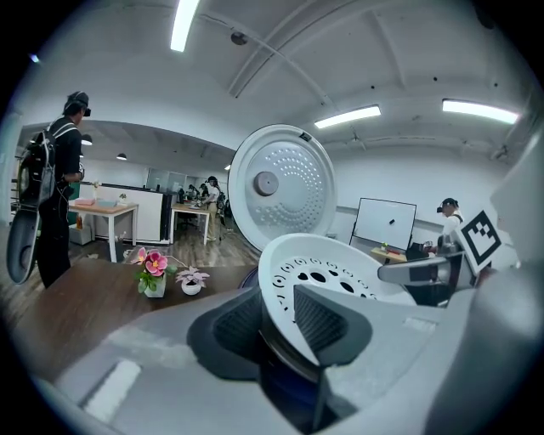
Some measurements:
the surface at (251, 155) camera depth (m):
0.19
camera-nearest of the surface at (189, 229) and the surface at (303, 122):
surface at (303, 122)
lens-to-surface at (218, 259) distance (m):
2.10
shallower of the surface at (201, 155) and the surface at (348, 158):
surface at (348, 158)
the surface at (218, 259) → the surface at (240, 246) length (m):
0.87
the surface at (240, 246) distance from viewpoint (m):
2.95
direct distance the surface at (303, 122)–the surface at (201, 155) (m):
4.66
